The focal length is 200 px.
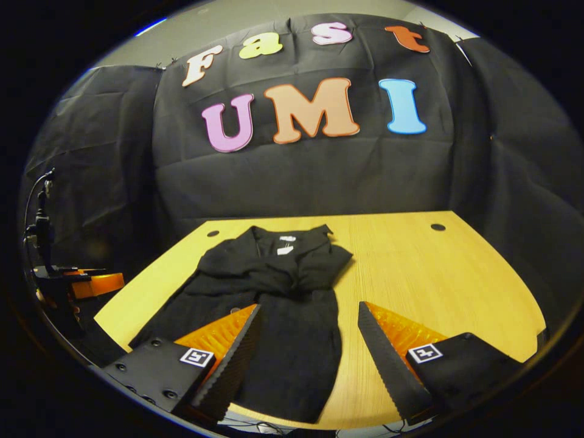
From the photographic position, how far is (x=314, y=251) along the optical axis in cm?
49.5

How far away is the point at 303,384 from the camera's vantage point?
0.171 metres

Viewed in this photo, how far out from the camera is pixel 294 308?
12.87 inches

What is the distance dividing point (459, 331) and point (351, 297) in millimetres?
225

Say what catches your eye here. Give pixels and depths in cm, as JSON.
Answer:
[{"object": "table", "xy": [443, 274], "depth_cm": 33.5}]

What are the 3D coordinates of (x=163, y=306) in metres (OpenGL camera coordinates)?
(-0.295, -0.213, -0.340)

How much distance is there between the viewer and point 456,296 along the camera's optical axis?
261 millimetres

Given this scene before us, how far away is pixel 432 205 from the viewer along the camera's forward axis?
27.83 inches

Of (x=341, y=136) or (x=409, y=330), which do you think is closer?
(x=409, y=330)

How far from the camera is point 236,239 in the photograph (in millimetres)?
627

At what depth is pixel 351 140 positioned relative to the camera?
2.326 feet

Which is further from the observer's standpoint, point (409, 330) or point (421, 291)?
point (421, 291)

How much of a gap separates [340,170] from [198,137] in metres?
0.717

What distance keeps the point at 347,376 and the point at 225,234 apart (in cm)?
66.7

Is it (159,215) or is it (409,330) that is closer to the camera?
(409,330)

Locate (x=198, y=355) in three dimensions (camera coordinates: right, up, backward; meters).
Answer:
(-0.044, -0.067, -0.061)

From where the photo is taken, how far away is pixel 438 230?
0.520 meters

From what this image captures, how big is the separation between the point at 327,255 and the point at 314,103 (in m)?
0.668
